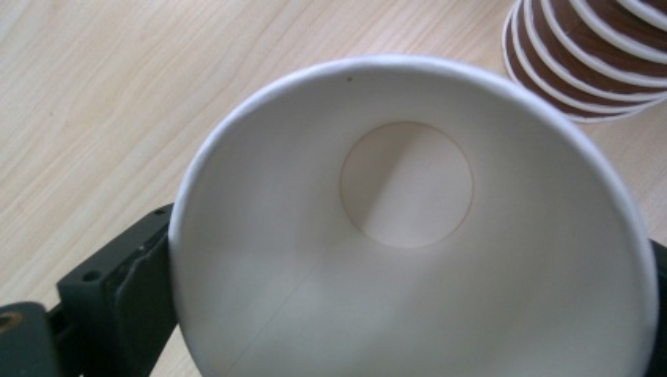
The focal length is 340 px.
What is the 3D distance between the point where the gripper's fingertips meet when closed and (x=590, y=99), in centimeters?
12.9

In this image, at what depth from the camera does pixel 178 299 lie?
0.065m

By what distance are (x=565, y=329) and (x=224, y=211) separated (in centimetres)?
6.8

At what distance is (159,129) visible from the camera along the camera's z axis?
0.642 ft

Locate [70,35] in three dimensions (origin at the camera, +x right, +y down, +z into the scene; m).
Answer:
(-0.164, -0.095, 0.210)

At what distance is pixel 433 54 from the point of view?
190mm

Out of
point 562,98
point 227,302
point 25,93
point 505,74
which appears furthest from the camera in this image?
point 25,93

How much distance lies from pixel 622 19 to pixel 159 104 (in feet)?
0.714

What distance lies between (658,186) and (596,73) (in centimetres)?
7.5

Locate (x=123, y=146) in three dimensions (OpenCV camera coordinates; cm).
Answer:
(-12.1, -2.4, 19.6)

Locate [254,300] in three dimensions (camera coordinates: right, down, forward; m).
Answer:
(-0.018, 0.025, 0.077)

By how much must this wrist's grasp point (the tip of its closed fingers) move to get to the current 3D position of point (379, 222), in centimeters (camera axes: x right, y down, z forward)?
(0.6, 0.4, 0.5)

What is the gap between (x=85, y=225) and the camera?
0.190 metres

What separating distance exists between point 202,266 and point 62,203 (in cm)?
17.9

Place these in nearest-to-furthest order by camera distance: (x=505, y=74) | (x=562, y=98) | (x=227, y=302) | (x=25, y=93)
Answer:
(x=227, y=302) < (x=562, y=98) < (x=505, y=74) < (x=25, y=93)

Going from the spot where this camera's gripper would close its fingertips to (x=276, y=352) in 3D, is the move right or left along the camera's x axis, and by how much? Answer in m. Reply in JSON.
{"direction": "left", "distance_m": 0.022}

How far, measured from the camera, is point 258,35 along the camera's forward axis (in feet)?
0.657

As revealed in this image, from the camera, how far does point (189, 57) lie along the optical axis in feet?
0.661

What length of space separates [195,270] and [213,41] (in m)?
0.175

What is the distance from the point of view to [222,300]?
0.236ft

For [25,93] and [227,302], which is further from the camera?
[25,93]

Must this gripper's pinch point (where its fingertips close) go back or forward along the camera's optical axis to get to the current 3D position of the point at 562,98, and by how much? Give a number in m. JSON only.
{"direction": "forward", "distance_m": 0.051}

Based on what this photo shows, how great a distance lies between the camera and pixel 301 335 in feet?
0.263

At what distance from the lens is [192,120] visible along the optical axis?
19.5 centimetres

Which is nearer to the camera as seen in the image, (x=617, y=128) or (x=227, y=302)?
(x=227, y=302)

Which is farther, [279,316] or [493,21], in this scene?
[493,21]

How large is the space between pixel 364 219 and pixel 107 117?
17.3cm
